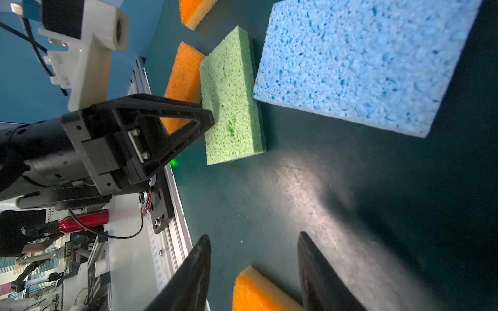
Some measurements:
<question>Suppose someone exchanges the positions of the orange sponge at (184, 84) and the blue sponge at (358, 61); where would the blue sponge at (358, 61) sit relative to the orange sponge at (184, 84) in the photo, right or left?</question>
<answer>left</answer>
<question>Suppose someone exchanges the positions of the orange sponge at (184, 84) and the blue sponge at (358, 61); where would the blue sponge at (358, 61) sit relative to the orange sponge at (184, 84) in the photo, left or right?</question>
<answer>left</answer>
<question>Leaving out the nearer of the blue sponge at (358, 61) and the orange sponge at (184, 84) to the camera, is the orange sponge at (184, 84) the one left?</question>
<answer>yes</answer>
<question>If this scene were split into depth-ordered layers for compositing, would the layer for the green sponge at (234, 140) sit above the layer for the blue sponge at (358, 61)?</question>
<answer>no</answer>
